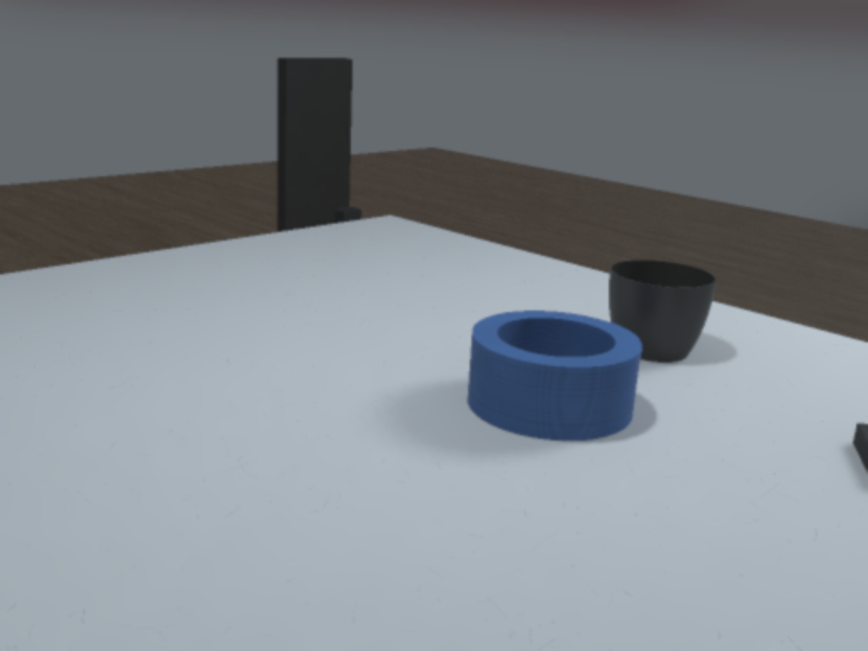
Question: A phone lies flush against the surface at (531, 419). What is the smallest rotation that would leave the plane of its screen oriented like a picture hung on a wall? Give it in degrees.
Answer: 0

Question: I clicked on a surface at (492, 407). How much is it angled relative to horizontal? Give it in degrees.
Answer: 90

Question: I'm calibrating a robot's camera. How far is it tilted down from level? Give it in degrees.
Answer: 19

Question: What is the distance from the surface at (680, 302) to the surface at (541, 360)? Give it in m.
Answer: 0.170

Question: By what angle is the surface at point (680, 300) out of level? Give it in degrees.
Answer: 88

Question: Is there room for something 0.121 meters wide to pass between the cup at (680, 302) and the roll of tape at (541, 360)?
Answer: no

